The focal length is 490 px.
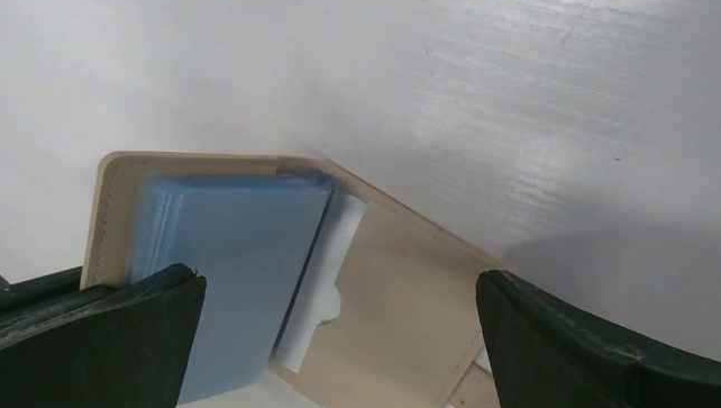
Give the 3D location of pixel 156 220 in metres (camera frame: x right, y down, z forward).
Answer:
(-0.059, 0.005, 0.138)

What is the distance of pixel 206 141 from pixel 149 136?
0.04 m

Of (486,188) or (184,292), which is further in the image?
(486,188)

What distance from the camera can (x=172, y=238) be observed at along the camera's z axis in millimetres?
142

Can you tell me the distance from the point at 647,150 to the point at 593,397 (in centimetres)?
7.2

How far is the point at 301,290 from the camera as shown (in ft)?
0.69

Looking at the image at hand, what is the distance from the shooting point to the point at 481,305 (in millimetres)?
150

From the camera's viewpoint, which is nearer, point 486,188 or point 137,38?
point 486,188

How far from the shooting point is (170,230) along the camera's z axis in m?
0.14

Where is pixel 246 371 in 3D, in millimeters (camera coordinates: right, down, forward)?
(-48, 71, 201)

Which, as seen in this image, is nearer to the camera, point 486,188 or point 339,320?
point 486,188

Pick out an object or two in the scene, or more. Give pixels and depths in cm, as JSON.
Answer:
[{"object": "white card", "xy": [331, 272], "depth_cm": 19.8}, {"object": "open card holder", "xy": [401, 323], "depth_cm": 18.6}]

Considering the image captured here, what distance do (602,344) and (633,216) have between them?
0.06 m

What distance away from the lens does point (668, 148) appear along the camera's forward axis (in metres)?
0.12

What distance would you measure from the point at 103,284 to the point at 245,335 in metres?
0.06

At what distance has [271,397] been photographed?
24.9 cm

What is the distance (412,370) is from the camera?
190 millimetres

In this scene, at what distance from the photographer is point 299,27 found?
173 millimetres
